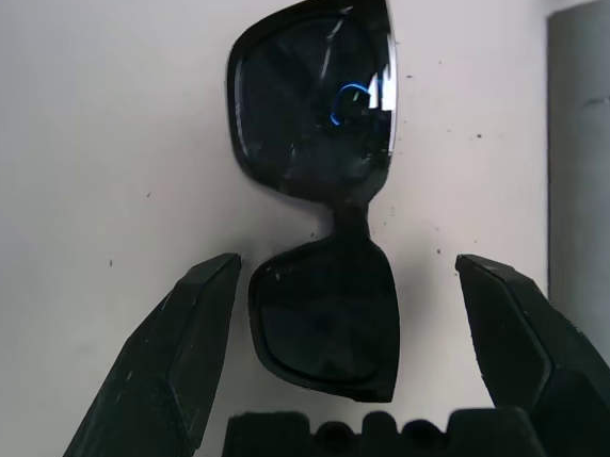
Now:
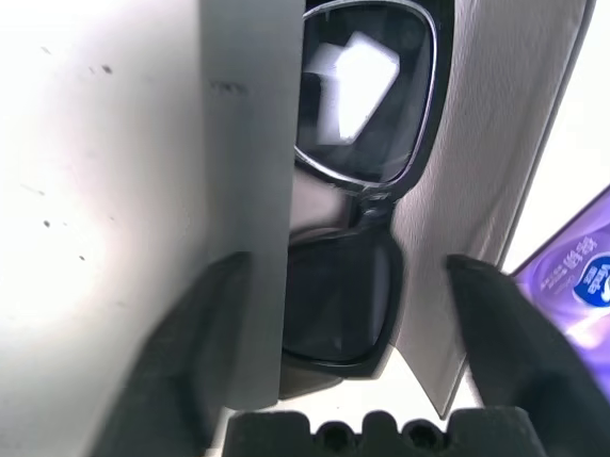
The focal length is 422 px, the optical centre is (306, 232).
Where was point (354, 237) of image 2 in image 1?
moved
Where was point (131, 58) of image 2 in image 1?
[497, 126]
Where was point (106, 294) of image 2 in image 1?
hidden
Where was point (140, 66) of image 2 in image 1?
[501, 131]
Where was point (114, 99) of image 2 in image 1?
[486, 156]
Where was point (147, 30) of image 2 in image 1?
[507, 106]
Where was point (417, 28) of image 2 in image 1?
moved
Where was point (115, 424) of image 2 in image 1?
on the gripper
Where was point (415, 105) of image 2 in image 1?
moved
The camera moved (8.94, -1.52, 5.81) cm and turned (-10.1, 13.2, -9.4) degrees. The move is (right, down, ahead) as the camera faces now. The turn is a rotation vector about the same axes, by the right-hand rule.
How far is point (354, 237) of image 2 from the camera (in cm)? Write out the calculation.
Same point in image 1: it moved, so can't triangulate
Depth by eye ~ 13.0 cm
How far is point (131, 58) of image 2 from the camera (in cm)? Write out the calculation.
Same point in image 1: (497, 126)
Lens distortion: small
Without the rotation = (497, 126) rotated by (10.1, -13.2, 9.4) degrees = (416, 79)
Shift in x = 416 - 131 = 285 px
Pixels from centre = 416 - 306 = 110 px
Depth = (focal length * move right - pixels from centre * move ahead) / shift = (422 * 8.94 - 110 * 5.81) / 285 = (3772.68 - 639.1) / 285 = 3133.58 / 285 = 11.0 cm
